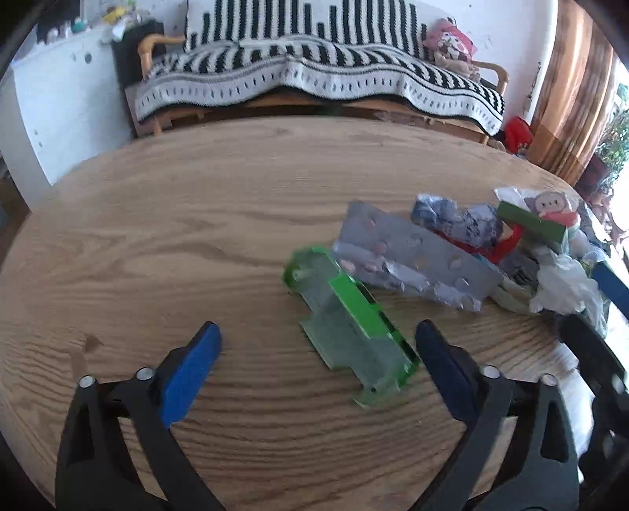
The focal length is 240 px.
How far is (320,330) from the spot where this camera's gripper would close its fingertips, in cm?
1.7

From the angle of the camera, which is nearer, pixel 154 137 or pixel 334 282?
pixel 334 282

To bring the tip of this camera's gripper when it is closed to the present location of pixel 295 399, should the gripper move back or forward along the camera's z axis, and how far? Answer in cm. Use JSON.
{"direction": "back", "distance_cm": 2.8}

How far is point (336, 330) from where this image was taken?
10.6 cm

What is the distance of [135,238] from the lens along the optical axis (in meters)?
0.151

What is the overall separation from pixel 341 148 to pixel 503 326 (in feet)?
0.728

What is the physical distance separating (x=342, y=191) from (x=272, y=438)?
7.01 inches

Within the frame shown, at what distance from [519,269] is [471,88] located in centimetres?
108.7

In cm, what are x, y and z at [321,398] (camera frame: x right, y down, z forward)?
(0.3, 7.0, 10.3)

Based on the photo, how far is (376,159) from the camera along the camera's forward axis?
22.8 centimetres

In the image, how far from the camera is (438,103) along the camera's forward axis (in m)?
0.762

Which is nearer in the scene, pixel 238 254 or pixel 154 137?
pixel 238 254

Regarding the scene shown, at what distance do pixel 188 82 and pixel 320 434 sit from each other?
99.7 cm

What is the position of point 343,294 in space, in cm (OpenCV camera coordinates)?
(1.2, 1.7, 10.4)

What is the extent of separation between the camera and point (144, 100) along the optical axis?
0.620m

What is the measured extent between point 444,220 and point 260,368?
0.489 feet

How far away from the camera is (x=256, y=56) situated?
621mm

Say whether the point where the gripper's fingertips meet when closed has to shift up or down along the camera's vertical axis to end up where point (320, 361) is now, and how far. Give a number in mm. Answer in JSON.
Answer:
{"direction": "down", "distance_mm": 20}

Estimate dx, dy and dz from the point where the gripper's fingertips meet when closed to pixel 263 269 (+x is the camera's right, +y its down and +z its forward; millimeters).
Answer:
(-31, -26, 14)

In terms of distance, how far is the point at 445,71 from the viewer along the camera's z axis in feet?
2.413

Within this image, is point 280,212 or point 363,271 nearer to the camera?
point 363,271

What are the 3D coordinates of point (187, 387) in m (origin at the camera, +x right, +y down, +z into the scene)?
(-0.048, 0.050, 0.072)

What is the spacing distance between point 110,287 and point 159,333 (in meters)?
0.061

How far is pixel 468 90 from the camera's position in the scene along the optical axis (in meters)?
0.707

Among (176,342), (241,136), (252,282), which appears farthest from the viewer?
(241,136)

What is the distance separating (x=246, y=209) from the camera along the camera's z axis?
174mm

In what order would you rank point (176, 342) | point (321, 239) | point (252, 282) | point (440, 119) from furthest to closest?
1. point (440, 119)
2. point (321, 239)
3. point (252, 282)
4. point (176, 342)
